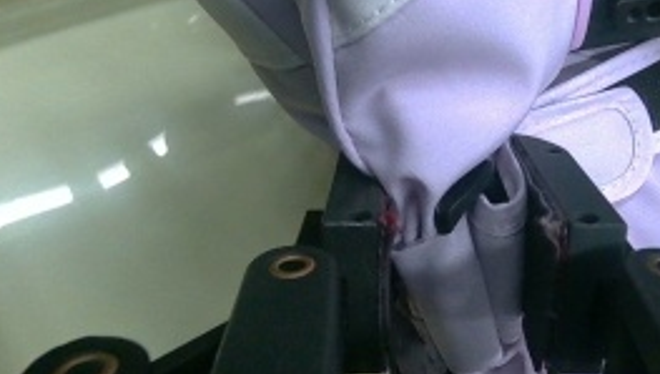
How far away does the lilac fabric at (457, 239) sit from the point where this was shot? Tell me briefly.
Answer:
Depth: 0.086 m.
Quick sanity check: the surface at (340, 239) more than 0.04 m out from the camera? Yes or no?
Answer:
yes
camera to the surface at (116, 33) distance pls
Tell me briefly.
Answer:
0.287 m from the camera.
